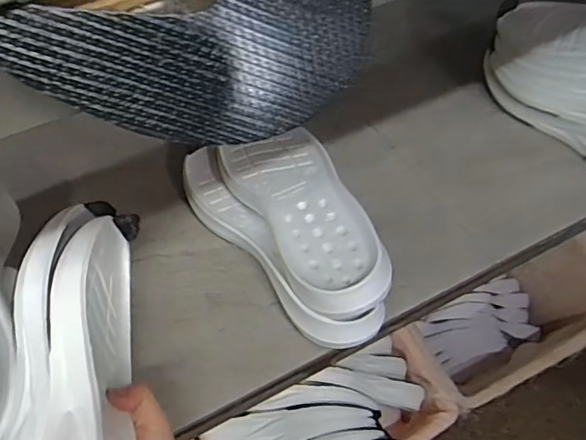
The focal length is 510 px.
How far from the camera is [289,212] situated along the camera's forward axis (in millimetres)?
535

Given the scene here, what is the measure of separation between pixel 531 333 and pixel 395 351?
410 millimetres

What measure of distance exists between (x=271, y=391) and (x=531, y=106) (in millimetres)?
470

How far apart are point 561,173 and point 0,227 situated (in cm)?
62.0

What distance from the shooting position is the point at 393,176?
653mm

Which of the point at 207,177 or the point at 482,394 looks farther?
the point at 482,394

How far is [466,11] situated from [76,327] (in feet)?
2.735

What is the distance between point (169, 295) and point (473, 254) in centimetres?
32.5

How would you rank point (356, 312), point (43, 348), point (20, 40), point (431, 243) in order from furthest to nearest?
point (431, 243) → point (356, 312) → point (43, 348) → point (20, 40)

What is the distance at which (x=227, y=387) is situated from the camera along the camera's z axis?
0.470 metres

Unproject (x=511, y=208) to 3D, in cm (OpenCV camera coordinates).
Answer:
(24.3, -1.1, 64.1)

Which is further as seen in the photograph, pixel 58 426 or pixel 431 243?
pixel 431 243

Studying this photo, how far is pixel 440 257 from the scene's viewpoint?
0.582 metres

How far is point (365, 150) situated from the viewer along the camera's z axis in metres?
0.674

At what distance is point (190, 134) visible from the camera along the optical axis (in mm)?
150

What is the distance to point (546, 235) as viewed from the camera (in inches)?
23.68

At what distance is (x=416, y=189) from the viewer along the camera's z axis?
645 mm

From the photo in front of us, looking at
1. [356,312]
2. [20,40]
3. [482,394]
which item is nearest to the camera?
[20,40]

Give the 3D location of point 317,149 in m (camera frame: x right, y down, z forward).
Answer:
(0.022, -0.076, 0.581)

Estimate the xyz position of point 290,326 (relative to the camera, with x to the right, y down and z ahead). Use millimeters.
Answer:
(-5, 107, 510)

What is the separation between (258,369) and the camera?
1.594 feet

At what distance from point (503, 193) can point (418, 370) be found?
424 mm
